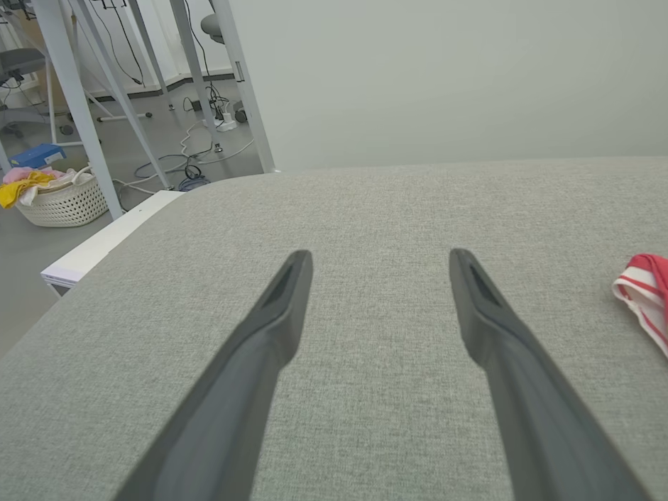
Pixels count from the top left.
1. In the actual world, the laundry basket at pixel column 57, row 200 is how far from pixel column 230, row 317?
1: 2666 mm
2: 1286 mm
2
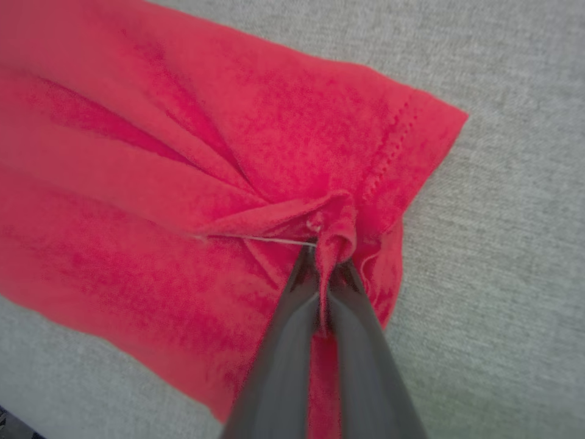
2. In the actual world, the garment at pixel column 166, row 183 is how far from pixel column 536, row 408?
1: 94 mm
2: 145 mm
2
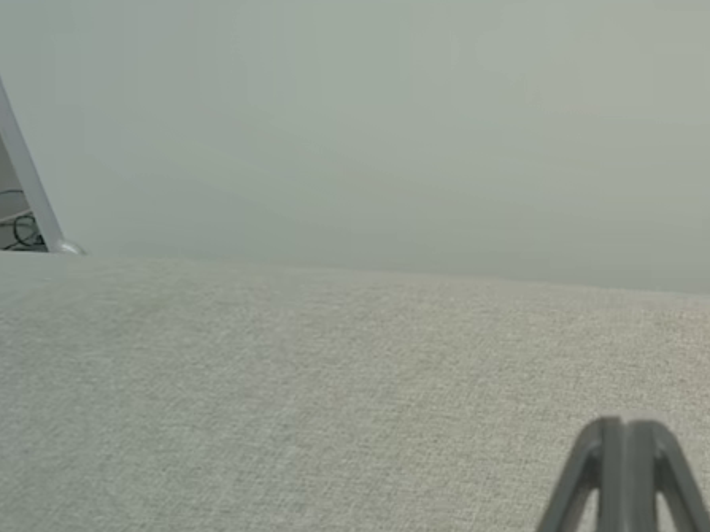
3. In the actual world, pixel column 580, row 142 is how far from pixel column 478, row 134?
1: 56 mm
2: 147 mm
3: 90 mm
3
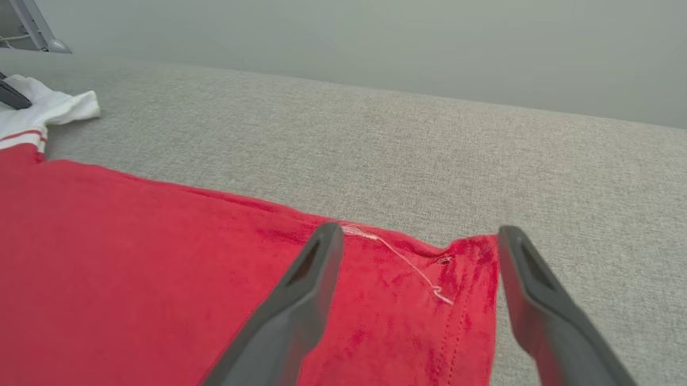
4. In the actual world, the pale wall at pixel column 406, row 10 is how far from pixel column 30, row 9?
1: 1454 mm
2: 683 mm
2
